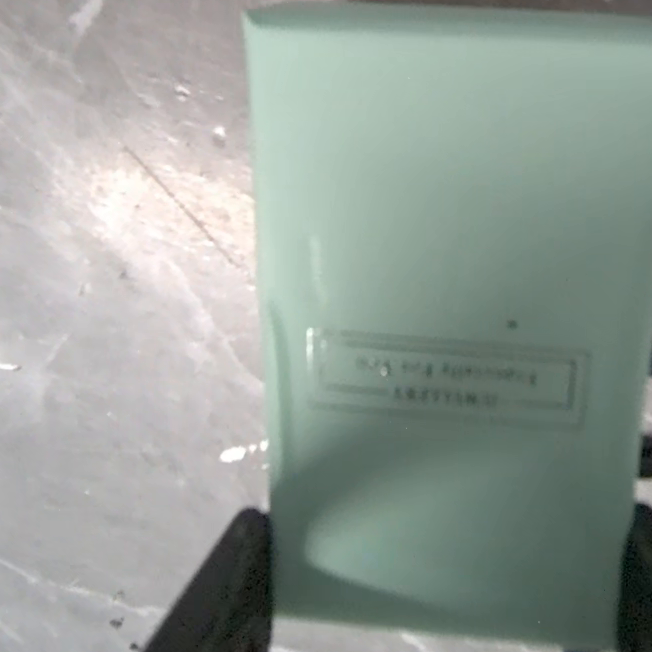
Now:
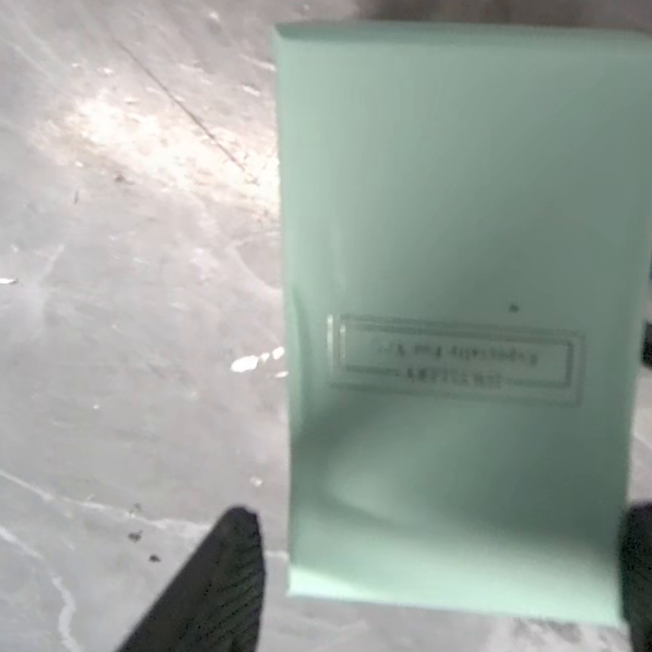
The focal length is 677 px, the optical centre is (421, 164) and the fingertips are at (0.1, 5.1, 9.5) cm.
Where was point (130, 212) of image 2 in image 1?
[131, 306]
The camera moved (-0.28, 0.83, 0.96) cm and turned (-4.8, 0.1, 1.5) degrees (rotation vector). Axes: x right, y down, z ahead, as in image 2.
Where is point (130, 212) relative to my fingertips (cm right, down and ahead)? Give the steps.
In image 1: (131, 306)
Lens distortion: small, but non-square pixels can throw off triangulation
Estimated depth ~ 12.8 cm
Right of the camera = (x - centre x) * depth / focal length = (130 - 421) * 12.8 / 677 = -5.5 cm
Down from the camera = (y - centre y) * depth / focal length = (212 - 164) * 12.8 / 677 = 0.9 cm
From the fingertips = (right, down, depth) - fingertips = (-5.5, 0.9, 12.8) - (0.1, 5.1, 9.5) = (-5.6, -4.2, 3.3) cm
Between the fingers? no
